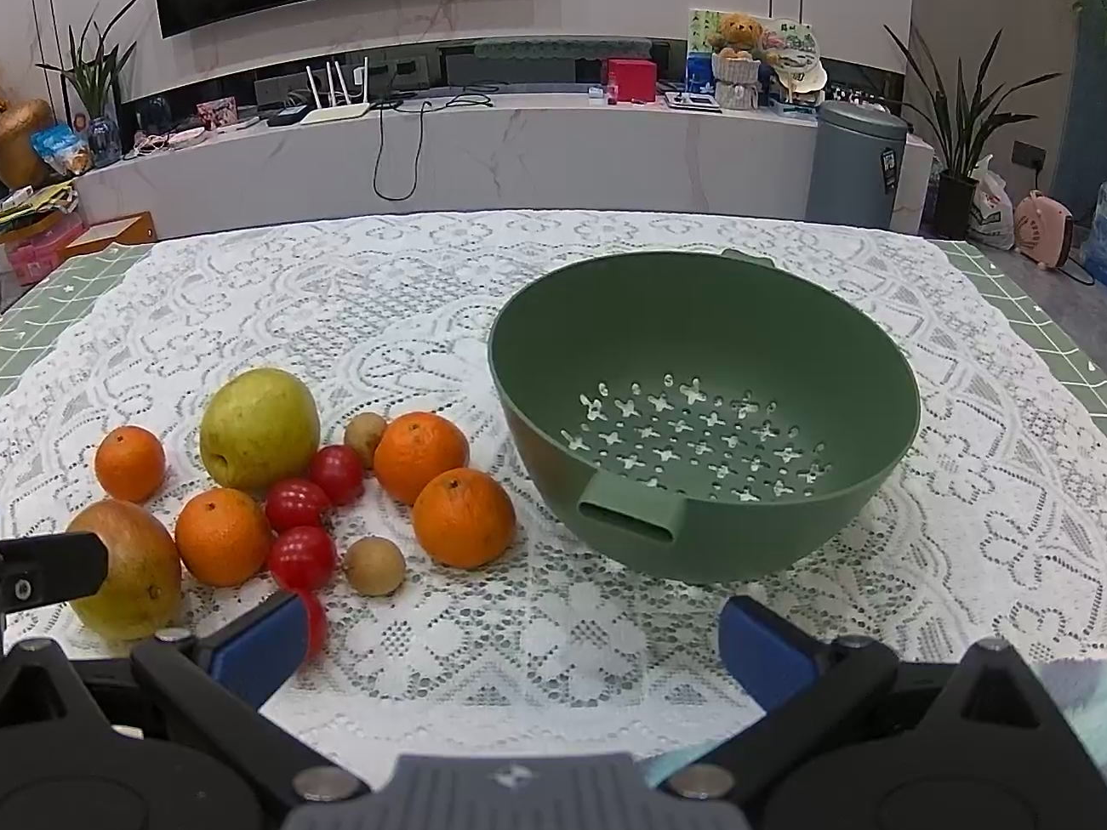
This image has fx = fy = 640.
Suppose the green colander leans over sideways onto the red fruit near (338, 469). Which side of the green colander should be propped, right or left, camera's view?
Left.
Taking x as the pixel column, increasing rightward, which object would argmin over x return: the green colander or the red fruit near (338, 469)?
The red fruit.
